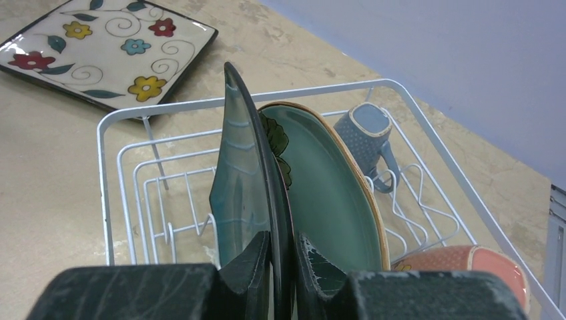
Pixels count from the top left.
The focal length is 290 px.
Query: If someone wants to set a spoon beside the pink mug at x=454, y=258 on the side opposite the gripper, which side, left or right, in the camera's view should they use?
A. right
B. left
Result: A
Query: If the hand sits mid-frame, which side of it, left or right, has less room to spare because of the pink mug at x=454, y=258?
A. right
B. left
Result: A
